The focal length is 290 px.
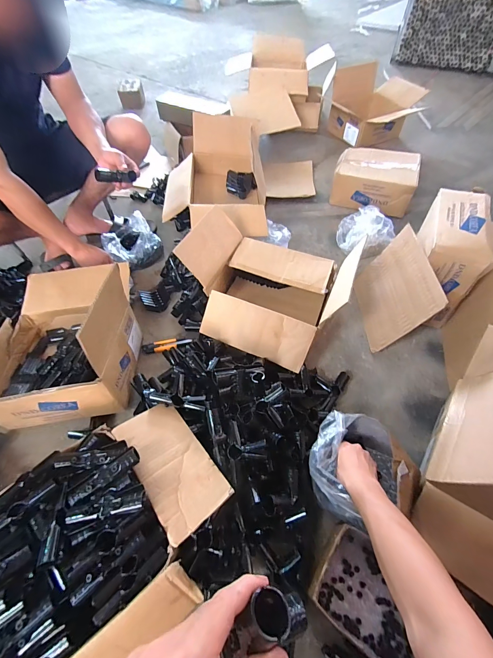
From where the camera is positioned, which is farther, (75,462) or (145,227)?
(145,227)

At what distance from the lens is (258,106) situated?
5.381 ft

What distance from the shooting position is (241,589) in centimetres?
21.5

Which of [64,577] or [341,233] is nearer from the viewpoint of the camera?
[64,577]

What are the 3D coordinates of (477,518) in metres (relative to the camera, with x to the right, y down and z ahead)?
(0.397, 0.326, 0.499)

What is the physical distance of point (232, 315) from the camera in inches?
31.64

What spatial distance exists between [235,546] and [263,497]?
0.334ft

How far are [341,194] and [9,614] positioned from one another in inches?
60.14

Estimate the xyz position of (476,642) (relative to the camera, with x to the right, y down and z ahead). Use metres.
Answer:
(0.228, 0.311, 0.287)

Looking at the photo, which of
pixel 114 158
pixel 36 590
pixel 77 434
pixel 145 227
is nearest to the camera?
pixel 36 590

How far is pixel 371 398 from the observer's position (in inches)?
31.52

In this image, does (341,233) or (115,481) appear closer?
(115,481)

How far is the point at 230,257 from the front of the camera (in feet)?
3.074

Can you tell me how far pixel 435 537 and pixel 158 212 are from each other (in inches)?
53.99

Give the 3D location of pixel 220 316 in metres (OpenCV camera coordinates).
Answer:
(-0.070, -0.034, 0.808)

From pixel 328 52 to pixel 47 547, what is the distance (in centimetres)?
241.0

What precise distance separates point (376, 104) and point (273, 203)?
122.0cm

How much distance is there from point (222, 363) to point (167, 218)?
0.680m

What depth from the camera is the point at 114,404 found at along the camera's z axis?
72.4 cm

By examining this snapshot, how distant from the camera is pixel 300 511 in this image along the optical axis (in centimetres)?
57.8

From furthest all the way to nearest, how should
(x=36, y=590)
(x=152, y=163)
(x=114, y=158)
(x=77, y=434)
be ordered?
1. (x=152, y=163)
2. (x=114, y=158)
3. (x=77, y=434)
4. (x=36, y=590)

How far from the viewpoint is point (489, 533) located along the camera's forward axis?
0.486 m

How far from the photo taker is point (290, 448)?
1.981 feet
